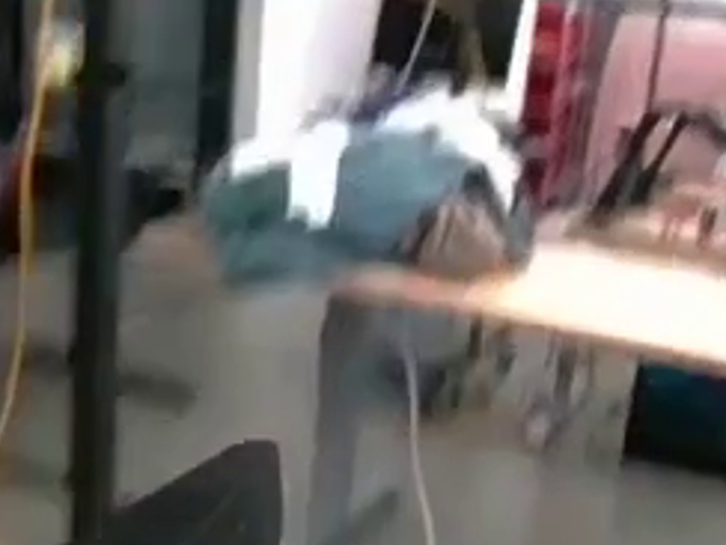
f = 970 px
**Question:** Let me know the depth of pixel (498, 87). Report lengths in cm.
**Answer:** Roughly 323.2 centimetres.

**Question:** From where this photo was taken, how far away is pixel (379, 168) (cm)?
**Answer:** Roughly 186.9 centimetres.

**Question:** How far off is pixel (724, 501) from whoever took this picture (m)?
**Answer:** Maybe 2.840 metres.

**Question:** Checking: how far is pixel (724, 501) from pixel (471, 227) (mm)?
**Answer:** My estimate is 1557 millimetres.

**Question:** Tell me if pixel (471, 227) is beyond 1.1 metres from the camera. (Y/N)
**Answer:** Y

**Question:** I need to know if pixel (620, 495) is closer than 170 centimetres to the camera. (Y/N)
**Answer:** N

